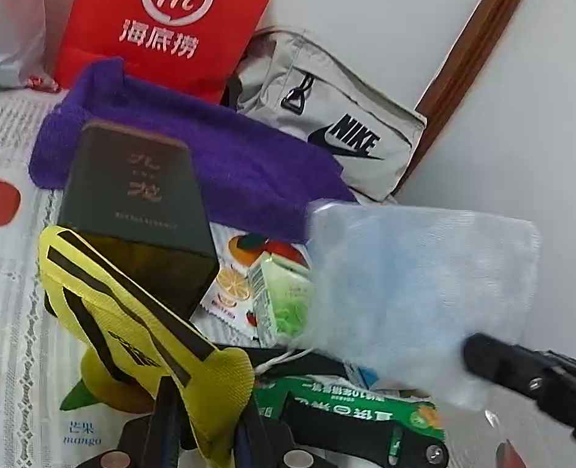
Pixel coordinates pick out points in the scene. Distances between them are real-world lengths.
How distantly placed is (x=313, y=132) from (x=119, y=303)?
47.6 cm

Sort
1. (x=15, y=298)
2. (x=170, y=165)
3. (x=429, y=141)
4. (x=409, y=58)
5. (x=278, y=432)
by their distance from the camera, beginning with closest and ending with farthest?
(x=278, y=432)
(x=15, y=298)
(x=170, y=165)
(x=409, y=58)
(x=429, y=141)

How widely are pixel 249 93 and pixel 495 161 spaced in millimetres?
528

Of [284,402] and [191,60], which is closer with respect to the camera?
[284,402]

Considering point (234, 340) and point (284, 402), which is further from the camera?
point (234, 340)

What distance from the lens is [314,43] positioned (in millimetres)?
494

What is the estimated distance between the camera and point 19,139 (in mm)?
260

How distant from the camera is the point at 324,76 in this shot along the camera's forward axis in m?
0.516

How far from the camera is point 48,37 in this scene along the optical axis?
1.179ft

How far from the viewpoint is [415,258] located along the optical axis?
0.518 feet

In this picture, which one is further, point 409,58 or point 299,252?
point 409,58

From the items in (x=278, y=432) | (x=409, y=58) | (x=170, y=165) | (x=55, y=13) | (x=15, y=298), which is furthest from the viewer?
(x=409, y=58)

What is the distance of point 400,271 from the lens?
0.525ft

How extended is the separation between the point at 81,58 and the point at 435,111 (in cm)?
72.3

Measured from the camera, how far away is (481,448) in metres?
0.292

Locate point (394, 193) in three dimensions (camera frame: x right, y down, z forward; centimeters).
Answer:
(26.4, -10.4, 90.8)

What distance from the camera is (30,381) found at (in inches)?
5.16

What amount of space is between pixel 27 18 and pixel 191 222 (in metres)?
0.333

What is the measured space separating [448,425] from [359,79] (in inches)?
18.88

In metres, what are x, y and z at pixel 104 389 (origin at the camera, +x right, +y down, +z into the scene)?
(-0.085, 0.073, 0.152)

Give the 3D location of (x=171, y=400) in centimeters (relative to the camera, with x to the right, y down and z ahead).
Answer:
(-3.1, 4.5, 9.1)

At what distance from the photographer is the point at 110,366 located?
137mm

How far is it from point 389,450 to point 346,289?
0.082 metres
